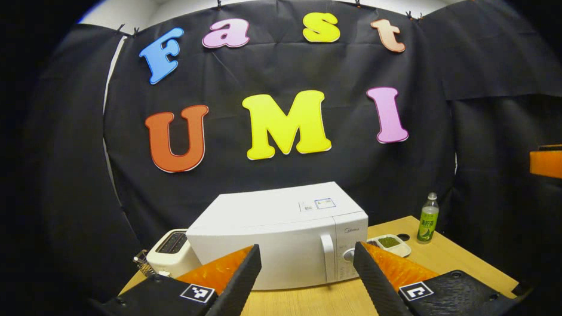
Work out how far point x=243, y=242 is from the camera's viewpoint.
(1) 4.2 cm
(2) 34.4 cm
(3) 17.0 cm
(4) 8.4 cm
(2)
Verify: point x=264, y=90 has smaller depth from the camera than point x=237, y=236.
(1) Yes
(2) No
(2)
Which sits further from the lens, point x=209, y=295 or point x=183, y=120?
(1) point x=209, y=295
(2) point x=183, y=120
(2)
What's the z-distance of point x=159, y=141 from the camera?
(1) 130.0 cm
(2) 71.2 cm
(2)
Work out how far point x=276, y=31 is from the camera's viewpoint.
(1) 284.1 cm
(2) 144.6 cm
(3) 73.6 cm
(3)
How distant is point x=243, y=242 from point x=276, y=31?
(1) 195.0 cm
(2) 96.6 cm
(2)
